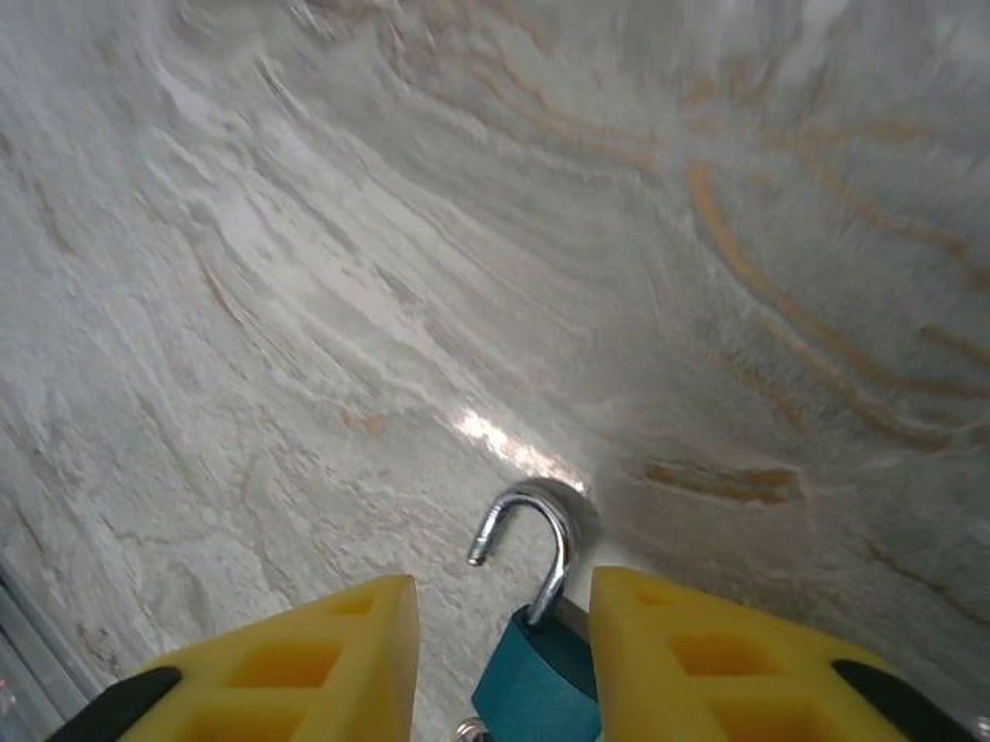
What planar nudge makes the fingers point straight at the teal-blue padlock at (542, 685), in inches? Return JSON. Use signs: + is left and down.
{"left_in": -0.3, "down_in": 1.0}
